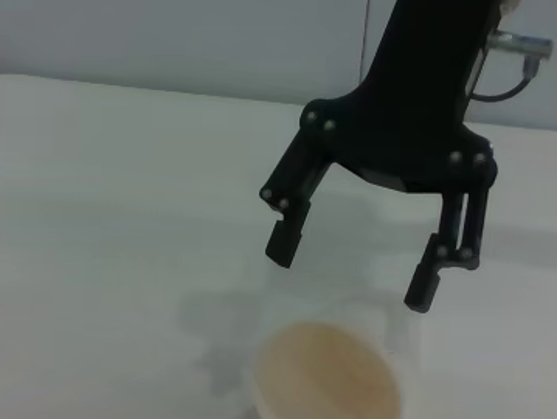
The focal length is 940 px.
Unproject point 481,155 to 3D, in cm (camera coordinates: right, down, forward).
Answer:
(8.5, -2.2, 41.1)

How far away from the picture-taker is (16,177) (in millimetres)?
713

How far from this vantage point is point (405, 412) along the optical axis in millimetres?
481

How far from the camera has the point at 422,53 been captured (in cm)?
41.5

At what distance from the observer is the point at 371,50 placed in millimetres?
891

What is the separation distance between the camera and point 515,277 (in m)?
0.633

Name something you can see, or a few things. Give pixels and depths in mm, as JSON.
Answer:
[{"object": "cup", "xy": [334, 393], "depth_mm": 475}]

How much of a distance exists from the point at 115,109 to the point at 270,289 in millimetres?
358

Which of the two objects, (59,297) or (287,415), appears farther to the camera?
(59,297)

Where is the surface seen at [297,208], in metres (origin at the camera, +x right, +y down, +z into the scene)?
(0.009, 0.000, 0.455)

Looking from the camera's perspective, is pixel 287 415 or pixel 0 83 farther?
pixel 0 83

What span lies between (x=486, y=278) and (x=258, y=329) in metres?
0.172

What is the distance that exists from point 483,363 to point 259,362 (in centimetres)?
13.6

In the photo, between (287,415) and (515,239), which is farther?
(515,239)

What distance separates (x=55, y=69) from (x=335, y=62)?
280 millimetres

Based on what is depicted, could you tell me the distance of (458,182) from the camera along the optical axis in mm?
416

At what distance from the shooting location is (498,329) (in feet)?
1.865

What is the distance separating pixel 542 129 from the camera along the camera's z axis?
0.913m
